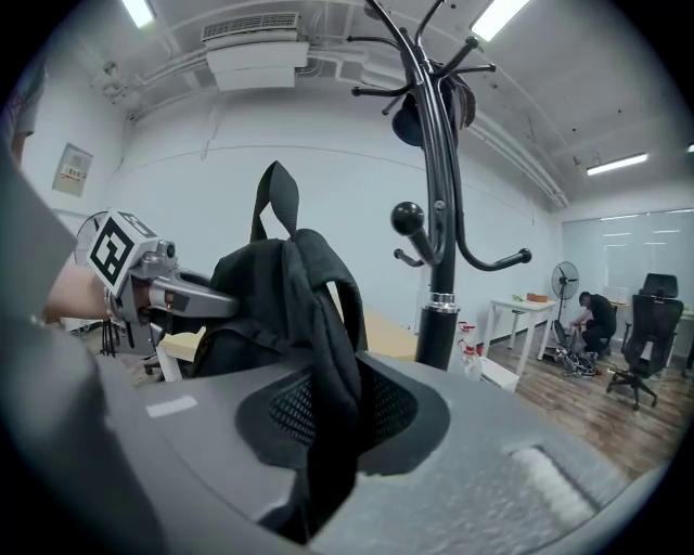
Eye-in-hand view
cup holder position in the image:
not in view
low knobbed hook (x, y):
(408, 216)
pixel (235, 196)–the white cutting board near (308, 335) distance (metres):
not visible
